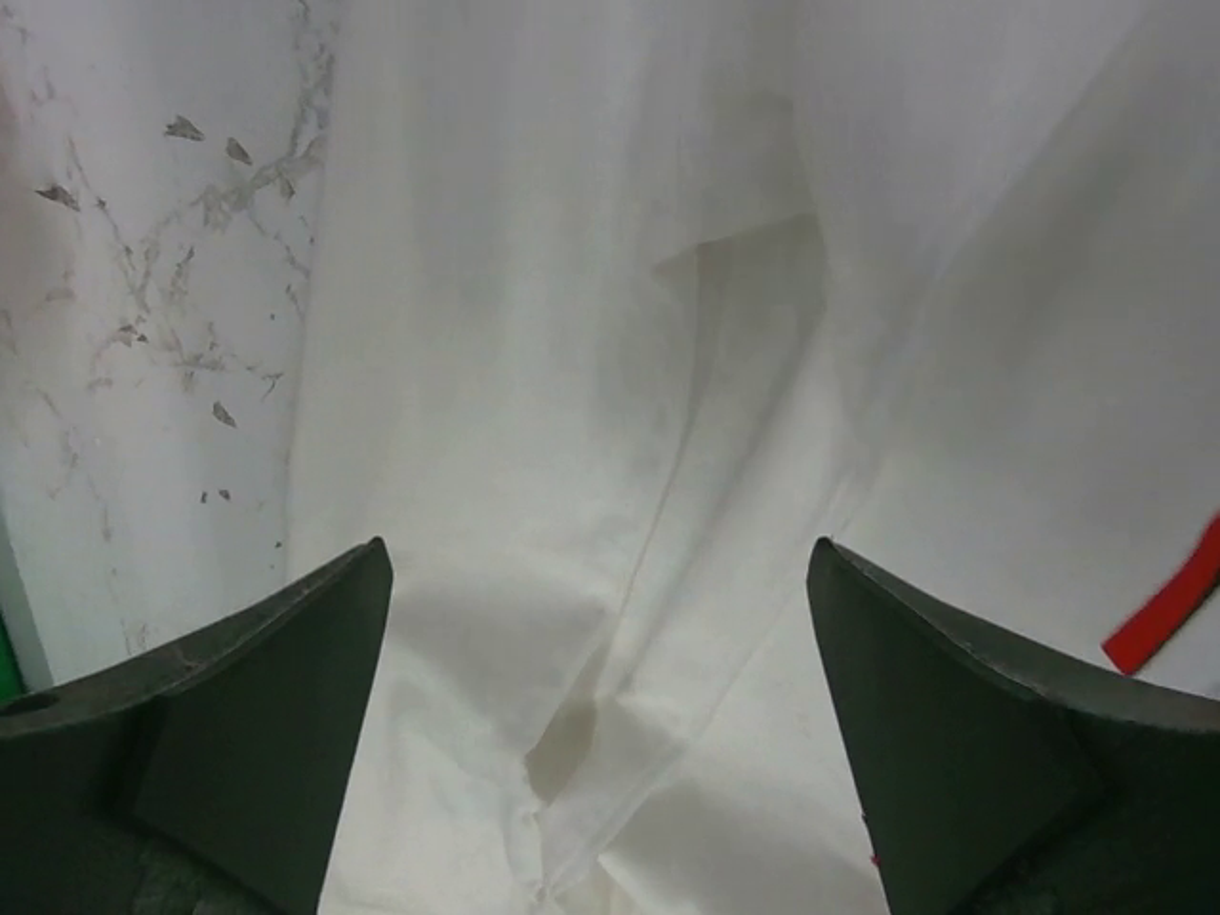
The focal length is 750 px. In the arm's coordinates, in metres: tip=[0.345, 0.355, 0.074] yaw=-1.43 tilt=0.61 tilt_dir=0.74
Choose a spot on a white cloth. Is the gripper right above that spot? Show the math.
White cloth: pixel (696, 286)
Where the gripper would land: (680, 462)
Offset right in the picture ≈ 0.004 m
Offset up in the picture ≈ 0.047 m
Picture right, in the arm's axes = (cos(yaw), sin(yaw)) = (cos(-1.43), sin(-1.43)) = (0.140, -0.990)
Picture up, in the arm's axes = (-sin(yaw), cos(yaw)) = (0.990, 0.140)
Move = offset right · picture right + offset up · picture up = 0.004 · (0.140, -0.990) + 0.047 · (0.990, 0.140) = (0.047, 0.003) m
Target = tip + move = (0.345, 0.355) + (0.047, 0.003) = (0.392, 0.358) m
Distance to move = √(0.047² + 0.003²) = 0.047 m
Lined up (within 0.02 m)? 0.047 ≥ 0.02, so no
